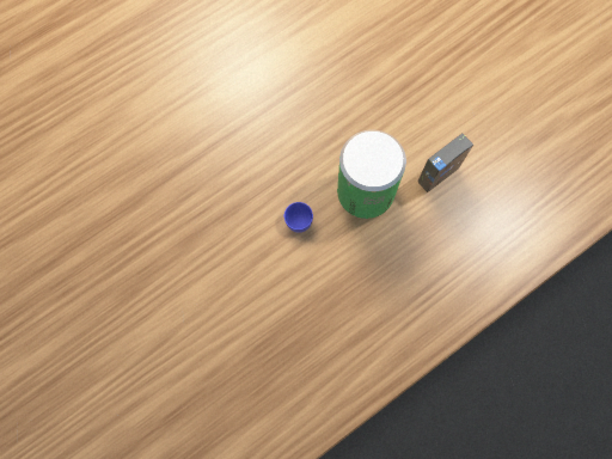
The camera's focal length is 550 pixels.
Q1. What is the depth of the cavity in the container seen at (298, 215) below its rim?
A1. 1.7 cm

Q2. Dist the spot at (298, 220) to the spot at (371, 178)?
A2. 13.7 cm

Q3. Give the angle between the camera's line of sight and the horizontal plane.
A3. 74 deg

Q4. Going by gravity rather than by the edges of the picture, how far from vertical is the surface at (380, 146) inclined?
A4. 90 deg

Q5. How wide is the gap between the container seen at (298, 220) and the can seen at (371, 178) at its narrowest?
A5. 3.9 cm

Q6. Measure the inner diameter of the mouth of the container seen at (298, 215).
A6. 3.4 cm

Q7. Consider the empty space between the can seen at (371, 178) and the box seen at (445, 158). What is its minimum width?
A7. 3.1 cm

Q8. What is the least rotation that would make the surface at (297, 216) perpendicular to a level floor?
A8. 89 deg

